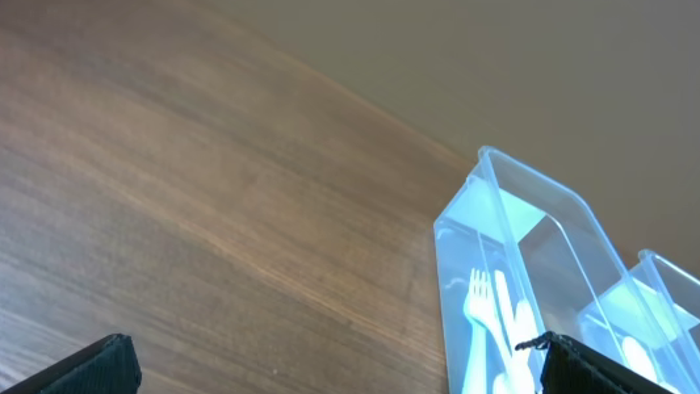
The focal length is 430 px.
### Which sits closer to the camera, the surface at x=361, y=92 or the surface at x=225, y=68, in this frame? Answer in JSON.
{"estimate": "surface at x=225, y=68"}

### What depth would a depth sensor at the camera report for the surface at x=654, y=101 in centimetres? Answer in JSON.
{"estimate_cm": 53.6}

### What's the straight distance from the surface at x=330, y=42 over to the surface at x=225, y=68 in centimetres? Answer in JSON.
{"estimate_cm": 16.0}

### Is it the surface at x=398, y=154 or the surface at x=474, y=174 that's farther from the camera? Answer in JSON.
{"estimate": "surface at x=398, y=154"}

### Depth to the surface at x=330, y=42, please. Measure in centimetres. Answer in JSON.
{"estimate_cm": 58.4}

